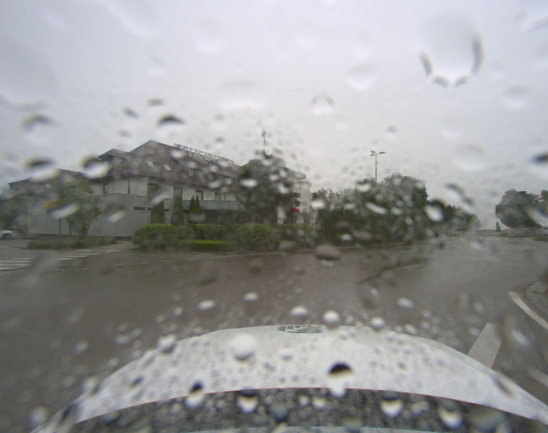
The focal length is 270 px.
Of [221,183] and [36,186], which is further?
[36,186]

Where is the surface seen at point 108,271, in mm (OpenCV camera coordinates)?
(-5394, 1782, 9463)

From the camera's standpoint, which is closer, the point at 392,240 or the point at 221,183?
the point at 392,240

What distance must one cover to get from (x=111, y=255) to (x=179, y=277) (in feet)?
25.7

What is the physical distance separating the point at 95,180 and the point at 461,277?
36.6 metres

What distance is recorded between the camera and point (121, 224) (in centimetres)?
2399

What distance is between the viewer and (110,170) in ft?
106

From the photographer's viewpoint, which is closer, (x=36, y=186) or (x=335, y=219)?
(x=335, y=219)

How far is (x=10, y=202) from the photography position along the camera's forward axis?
38843 millimetres

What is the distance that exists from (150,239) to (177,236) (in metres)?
1.45

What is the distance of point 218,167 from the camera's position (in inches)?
1739

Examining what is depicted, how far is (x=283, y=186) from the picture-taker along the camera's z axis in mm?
21929

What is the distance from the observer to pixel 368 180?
2850cm

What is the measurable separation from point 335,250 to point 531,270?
1300 cm

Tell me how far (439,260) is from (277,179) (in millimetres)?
13562

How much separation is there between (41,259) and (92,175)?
2190cm

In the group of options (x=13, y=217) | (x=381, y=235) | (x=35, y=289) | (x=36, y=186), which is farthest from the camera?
(x=36, y=186)

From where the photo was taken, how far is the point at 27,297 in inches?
236

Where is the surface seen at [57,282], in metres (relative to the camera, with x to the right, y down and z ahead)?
(-5.66, 1.72, 7.72)

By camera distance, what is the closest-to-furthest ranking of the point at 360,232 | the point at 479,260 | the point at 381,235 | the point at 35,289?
the point at 35,289 < the point at 479,260 < the point at 360,232 < the point at 381,235

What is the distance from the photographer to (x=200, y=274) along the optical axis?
27.0 feet

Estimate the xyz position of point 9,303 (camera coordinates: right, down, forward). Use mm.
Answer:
(-4960, 1620, 5593)

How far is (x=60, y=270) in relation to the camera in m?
9.92
